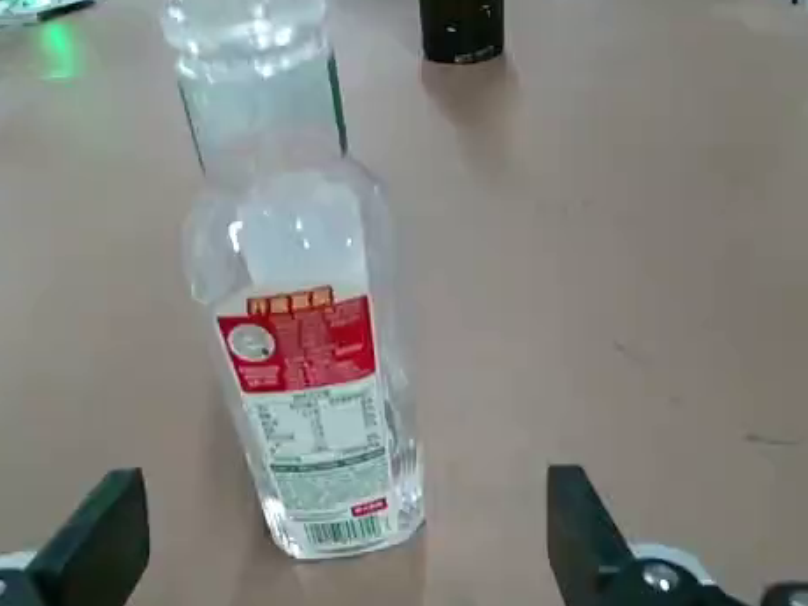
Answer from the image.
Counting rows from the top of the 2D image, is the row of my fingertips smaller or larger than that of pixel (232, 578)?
smaller
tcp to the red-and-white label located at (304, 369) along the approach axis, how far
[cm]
approx. 4.0cm
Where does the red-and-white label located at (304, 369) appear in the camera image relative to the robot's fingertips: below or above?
above
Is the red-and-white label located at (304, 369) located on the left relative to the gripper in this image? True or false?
true
